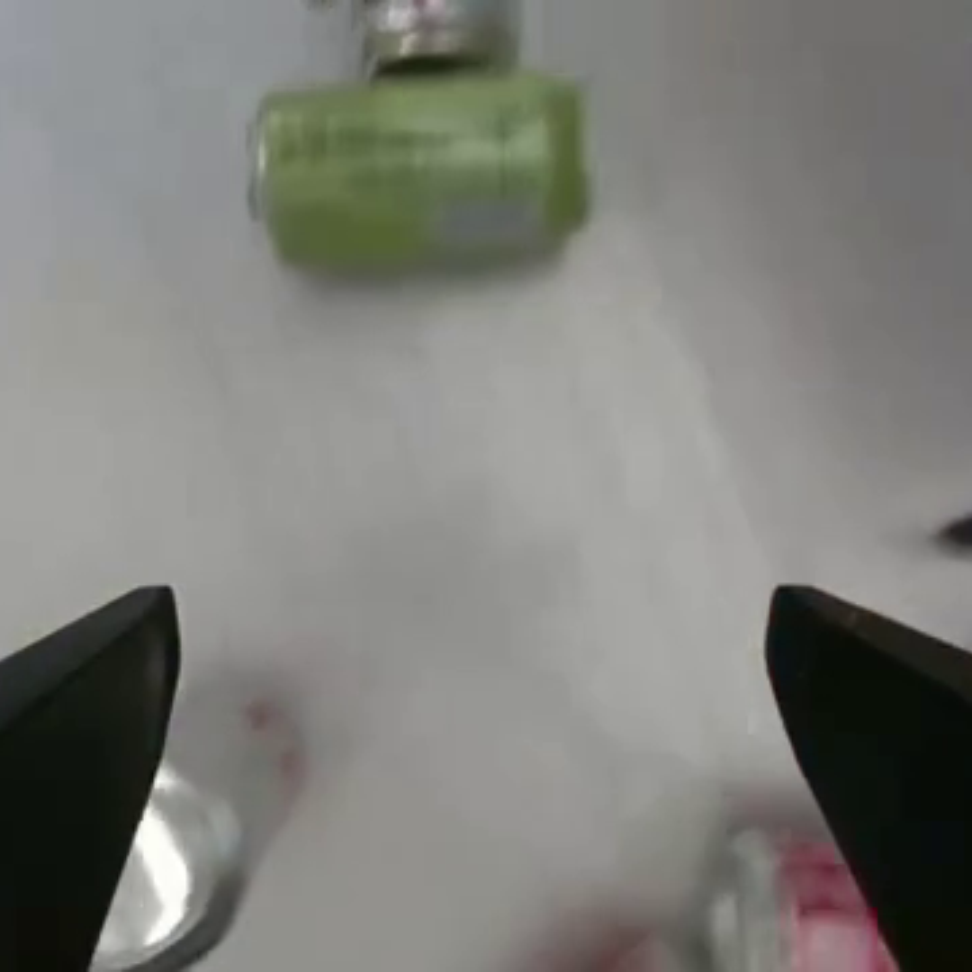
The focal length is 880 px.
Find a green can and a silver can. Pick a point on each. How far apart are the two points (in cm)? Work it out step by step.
Green can: at (417, 171), depth ≈ 30.7 cm
Silver can: at (471, 41), depth ≈ 31.3 cm
Gap in the image plane ≈ 5.3 cm
Depth gap = 31.3 − 30.7 = 0.6 cm
Straight-line distance = √(gap in the image plane² + depth gap²) = √(5.3² + 0.6²) = 5.3 cm
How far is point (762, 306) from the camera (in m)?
0.36
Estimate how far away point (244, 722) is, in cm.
33.2
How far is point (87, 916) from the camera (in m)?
0.08
